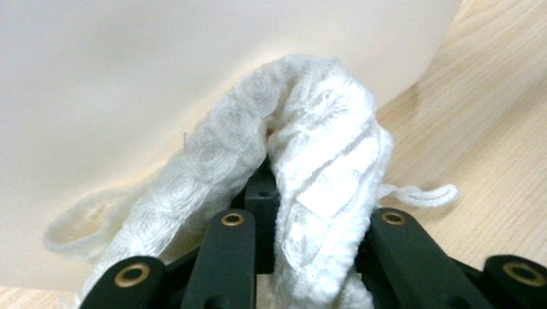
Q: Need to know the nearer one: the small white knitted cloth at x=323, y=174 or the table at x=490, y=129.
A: small white knitted cloth
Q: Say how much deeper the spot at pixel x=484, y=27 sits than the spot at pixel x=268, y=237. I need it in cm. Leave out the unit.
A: 11.7
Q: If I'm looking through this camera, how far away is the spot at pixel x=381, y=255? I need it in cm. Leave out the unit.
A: 6.4
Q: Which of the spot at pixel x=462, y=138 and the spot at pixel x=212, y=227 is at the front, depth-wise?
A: spot at pixel x=212, y=227
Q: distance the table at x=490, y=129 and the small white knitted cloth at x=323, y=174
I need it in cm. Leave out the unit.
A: 13.7
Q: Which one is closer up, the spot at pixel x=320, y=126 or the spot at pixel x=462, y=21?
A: spot at pixel x=320, y=126
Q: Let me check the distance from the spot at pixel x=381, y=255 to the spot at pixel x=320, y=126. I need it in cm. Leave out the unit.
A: 3.6
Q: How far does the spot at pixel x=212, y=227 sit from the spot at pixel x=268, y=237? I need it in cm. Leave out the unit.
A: 1.8
